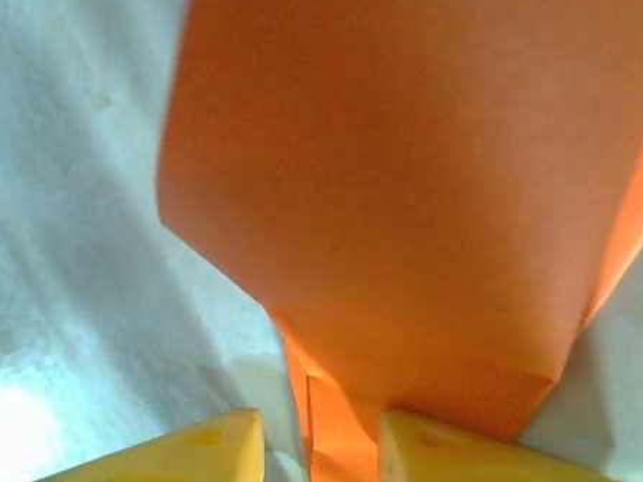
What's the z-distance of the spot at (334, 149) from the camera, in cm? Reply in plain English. From where the picture was taken, the spot at (334, 149) is about 7.6 centimeters away.
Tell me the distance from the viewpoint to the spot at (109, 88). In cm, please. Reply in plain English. The camera sees the spot at (109, 88) at a depth of 12.4 centimeters.
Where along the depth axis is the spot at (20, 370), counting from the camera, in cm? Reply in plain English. The distance from the camera to the spot at (20, 370) is 29.7 centimeters.
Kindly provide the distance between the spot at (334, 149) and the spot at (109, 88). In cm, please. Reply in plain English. From the spot at (334, 149) to the spot at (109, 88) it is 7.2 centimeters.
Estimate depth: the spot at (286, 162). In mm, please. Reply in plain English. The depth of the spot at (286, 162) is 83 millimeters.
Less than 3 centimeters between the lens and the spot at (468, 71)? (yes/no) No.
